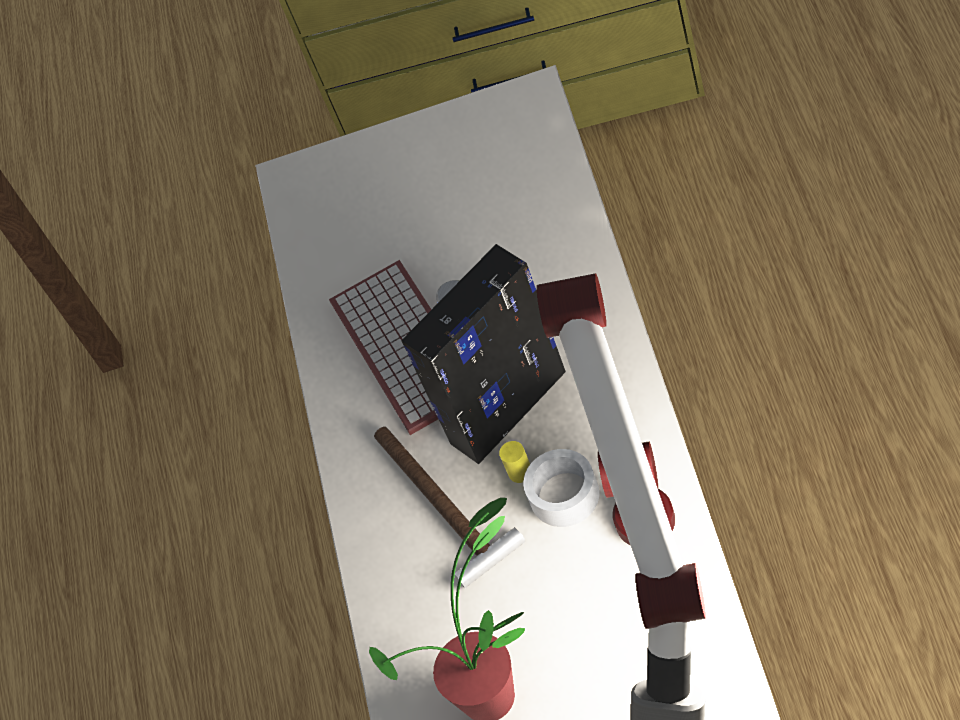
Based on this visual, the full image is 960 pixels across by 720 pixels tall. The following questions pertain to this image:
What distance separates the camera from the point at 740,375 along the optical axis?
3.85m

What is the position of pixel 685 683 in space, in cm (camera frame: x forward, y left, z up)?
(232.3, -24.2, -38.0)

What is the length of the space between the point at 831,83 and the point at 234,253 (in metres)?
1.34

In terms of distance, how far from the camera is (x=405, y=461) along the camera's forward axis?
115.60 inches

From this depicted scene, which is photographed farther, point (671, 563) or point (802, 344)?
point (802, 344)

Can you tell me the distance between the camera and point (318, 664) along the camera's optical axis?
372.0 cm

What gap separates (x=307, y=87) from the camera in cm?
454.5

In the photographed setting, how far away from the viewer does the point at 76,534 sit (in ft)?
13.16

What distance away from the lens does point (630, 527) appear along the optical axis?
7.527ft

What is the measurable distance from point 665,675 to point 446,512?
640 mm

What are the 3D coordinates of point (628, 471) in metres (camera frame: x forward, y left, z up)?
(2.296, -0.173, -0.130)

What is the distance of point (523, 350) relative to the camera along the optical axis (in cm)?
286.6

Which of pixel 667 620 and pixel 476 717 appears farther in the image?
pixel 476 717

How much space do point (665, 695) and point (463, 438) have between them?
2.210 ft

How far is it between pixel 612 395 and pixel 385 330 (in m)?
0.84

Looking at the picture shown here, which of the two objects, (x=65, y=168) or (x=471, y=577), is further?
(x=65, y=168)

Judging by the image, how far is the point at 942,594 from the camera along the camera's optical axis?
3.51m

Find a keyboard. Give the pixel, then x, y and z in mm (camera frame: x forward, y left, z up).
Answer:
(380, 334), at (3086, 155, 40)
